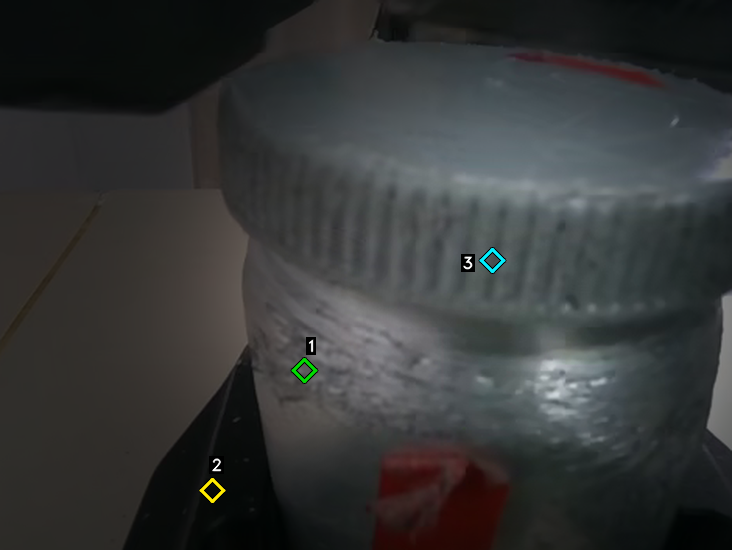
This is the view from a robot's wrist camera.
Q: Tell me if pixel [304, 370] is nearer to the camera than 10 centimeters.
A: Yes
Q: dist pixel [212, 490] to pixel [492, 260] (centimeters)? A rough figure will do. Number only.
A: 4
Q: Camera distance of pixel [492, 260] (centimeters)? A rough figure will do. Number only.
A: 5
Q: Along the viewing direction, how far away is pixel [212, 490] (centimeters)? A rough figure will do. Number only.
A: 6
